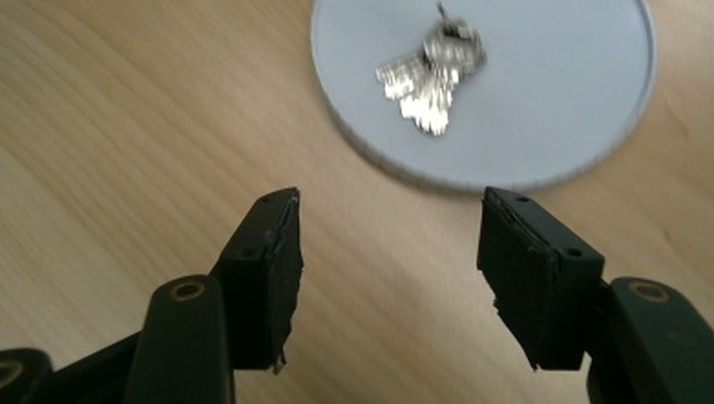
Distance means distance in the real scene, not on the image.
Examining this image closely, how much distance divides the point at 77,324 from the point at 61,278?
24 millimetres

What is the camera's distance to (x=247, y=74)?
0.209 meters

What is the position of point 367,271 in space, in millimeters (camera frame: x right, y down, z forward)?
(5, 31, 179)

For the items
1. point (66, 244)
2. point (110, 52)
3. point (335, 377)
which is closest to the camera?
point (335, 377)

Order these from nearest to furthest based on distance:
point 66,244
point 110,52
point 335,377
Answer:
point 335,377, point 66,244, point 110,52

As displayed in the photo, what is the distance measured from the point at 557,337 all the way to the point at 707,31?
227mm

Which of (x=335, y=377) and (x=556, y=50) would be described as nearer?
(x=335, y=377)

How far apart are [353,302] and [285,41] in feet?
0.465

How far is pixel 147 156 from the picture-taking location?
0.199 m

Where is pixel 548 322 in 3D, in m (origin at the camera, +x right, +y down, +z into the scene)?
(0.035, 0.022, 0.073)

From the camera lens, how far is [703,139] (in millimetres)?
189

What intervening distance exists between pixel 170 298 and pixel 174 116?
0.540 feet

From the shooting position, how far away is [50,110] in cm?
20.8

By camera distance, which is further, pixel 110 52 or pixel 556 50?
pixel 110 52

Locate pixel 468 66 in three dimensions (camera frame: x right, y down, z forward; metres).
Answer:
(0.055, -0.067, 0.194)

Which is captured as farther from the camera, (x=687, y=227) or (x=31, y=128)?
(x=31, y=128)

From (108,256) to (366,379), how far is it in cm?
13.1

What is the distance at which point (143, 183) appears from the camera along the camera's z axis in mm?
195

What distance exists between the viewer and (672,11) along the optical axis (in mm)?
209

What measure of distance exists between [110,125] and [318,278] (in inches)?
5.35

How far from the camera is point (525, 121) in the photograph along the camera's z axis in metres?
0.185

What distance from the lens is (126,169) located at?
7.78 inches

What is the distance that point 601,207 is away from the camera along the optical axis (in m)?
0.183
